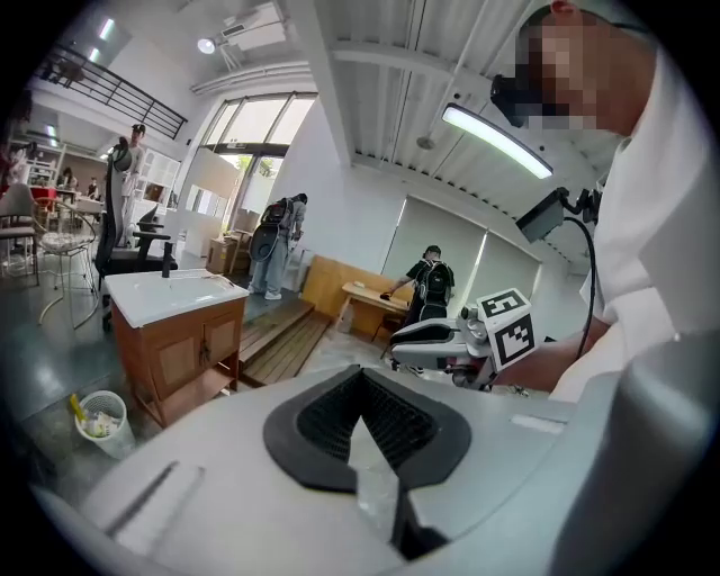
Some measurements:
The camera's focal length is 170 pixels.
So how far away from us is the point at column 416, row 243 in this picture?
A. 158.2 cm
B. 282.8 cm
B.
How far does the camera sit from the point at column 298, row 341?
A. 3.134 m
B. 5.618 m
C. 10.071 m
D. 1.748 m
D.
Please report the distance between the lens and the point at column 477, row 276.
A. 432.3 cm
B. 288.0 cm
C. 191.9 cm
B.
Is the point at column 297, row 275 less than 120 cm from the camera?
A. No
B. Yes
A.
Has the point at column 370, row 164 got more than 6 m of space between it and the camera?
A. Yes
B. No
B.
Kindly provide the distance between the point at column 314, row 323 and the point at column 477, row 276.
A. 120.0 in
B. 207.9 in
A.
